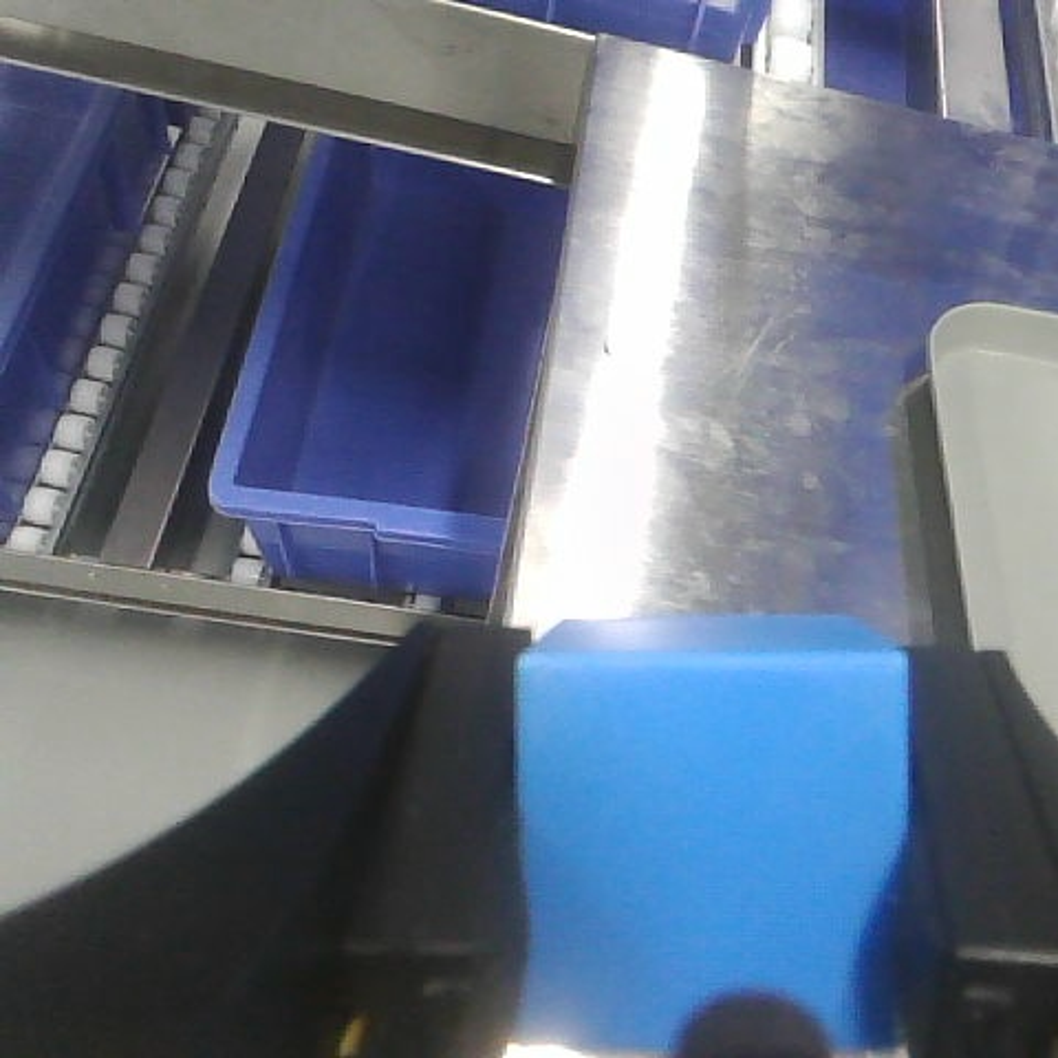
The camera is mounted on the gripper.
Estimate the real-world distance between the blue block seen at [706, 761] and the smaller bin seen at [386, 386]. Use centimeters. 101.2 cm
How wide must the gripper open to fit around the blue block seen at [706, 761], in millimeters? 33 mm
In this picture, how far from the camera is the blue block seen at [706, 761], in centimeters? 9.2 cm
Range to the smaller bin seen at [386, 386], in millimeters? 1055 mm
